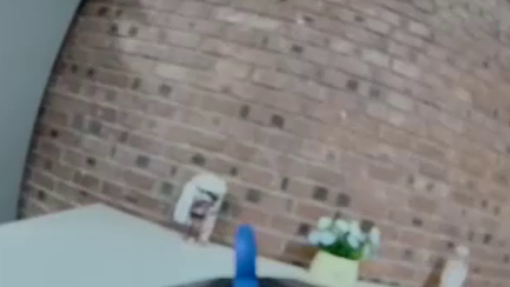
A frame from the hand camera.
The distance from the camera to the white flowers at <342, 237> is 59.3 cm.
